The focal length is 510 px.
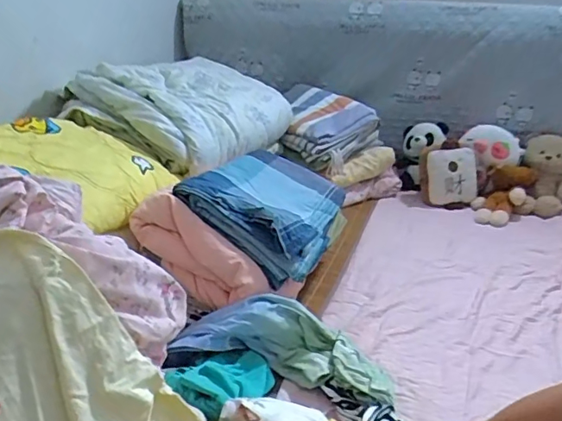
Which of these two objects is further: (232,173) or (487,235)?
(487,235)

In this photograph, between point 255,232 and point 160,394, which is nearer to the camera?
point 160,394

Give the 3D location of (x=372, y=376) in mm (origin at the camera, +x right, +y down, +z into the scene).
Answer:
(149, 272, 843)

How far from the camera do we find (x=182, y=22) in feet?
6.337

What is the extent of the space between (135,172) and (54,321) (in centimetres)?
53.9

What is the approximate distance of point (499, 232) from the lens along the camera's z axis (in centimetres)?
149.8

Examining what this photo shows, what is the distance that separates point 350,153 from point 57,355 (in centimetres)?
119.3

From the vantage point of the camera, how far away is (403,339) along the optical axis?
3.306ft

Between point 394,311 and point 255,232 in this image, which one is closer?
point 255,232

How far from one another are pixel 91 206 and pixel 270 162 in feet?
1.515

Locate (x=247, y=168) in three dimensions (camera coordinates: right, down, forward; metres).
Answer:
(-0.076, -0.094, 1.148)

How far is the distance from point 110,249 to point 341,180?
40.41 inches

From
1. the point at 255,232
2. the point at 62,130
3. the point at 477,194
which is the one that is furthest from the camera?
the point at 477,194

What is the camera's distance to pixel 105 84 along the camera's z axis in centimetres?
119.6

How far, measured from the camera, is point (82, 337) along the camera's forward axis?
1.771 feet

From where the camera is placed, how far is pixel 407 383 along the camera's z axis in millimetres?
887

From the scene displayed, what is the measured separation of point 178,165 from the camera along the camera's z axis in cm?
117.0

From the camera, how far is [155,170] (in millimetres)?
1077

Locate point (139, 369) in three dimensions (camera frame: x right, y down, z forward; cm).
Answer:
(-16.0, 18.0, 57.5)

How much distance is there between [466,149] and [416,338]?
818 millimetres

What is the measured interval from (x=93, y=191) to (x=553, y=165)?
1424mm

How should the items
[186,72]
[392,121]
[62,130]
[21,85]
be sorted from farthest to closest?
[392,121] → [186,72] → [21,85] → [62,130]

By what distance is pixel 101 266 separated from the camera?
1.917 feet
